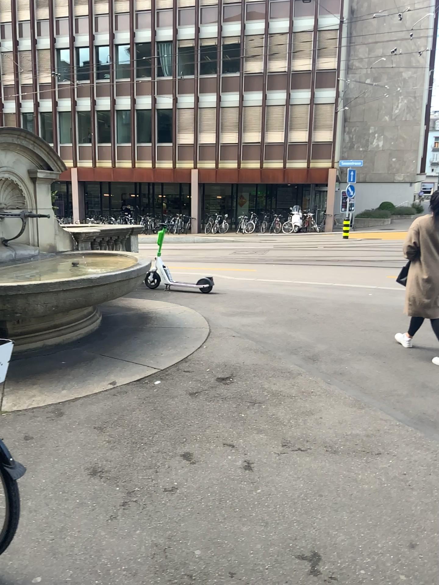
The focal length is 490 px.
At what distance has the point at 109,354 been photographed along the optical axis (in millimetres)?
4637

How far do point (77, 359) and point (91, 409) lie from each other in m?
1.14

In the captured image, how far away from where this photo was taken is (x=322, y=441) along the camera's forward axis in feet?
9.93

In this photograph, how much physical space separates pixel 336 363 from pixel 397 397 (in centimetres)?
84

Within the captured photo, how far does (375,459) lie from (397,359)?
6.55ft

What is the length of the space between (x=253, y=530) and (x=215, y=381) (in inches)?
72.5

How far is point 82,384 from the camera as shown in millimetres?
3887

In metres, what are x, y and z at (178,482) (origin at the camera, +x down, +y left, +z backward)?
(1.04, 0.21, -2.58)

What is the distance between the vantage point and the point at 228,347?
4.90 m

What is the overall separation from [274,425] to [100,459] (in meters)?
1.15

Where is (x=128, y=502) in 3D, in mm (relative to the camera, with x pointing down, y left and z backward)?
(1072, 448, -2400)

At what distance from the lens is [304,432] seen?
315 centimetres

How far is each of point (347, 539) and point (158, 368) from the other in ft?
7.99

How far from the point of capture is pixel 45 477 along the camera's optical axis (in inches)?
103

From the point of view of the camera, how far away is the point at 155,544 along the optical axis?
211cm

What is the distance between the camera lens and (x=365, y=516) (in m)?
2.30

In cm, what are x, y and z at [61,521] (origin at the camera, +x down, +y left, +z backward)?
(110, 73, -226)

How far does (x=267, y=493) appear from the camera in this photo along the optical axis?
2477mm
